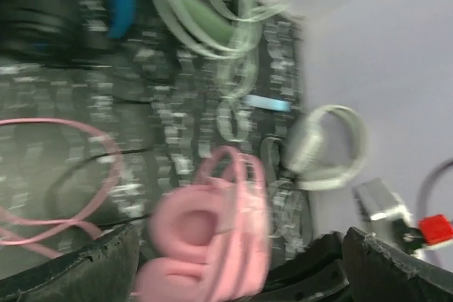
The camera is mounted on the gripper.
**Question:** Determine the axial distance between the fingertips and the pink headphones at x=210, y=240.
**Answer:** 7.0 cm

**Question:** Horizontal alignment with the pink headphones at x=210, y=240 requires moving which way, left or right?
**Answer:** left

